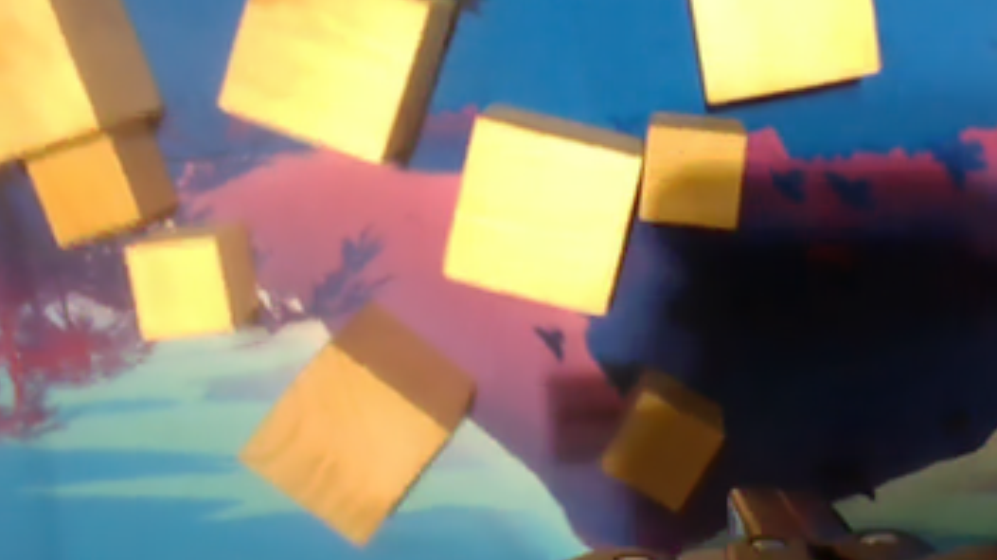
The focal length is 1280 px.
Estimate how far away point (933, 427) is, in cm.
42.8
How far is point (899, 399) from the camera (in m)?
0.427
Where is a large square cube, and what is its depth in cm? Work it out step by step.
Location: (549, 191)
Endpoints: (461, 190), (627, 229)
Size in pixels = √((627 − 461)² + (229 − 190)²) = 171 px
Real size ≈ 5.0 cm
Depth = focal length × real size ÷ size in pixels = 1280 × 5.0 ÷ 171 = 37.4 cm
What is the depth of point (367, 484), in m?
0.391
